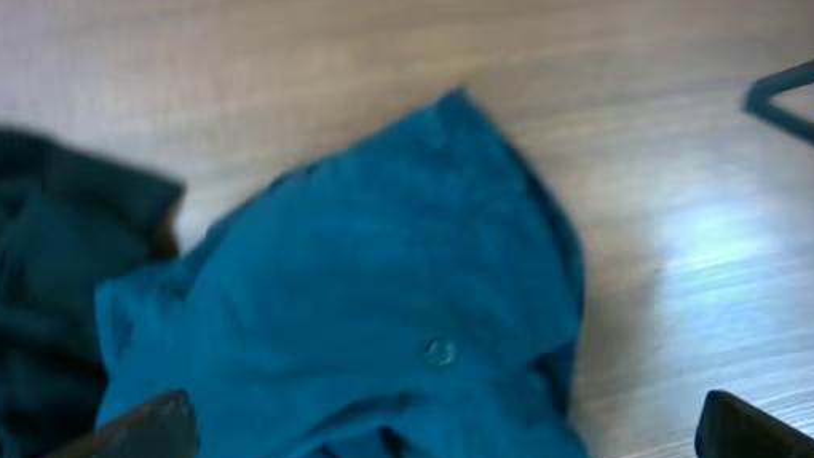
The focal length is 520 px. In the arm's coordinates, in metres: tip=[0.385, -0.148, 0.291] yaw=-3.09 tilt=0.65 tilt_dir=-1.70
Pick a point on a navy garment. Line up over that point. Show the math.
Navy garment: at (359, 326)
Where the gripper would land: (402, 361)
Offset right in the picture ≈ -0.021 m
Offset up in the picture ≈ 0.017 m
Picture right, in the arm's axes = (cos(yaw), sin(yaw)) = (cos(-3.09), sin(-3.09)) = (-0.999, -0.052)
Picture up, in the arm's axes = (-sin(yaw), cos(yaw)) = (0.052, -0.999)
Move = offset right * picture right + offset up * picture up = -0.021 * (-0.999, -0.052) + 0.017 * (0.052, -0.999) = (0.022, -0.016) m
Goal = tip + move = (0.385, -0.148) + (0.022, -0.016) = (0.407, -0.164) m
Length of the move = sqrt(0.022^2 + (-0.016)^2) = 0.027 m
Lined up already (within 0.02 m)? 0.027 >= 0.02, so no
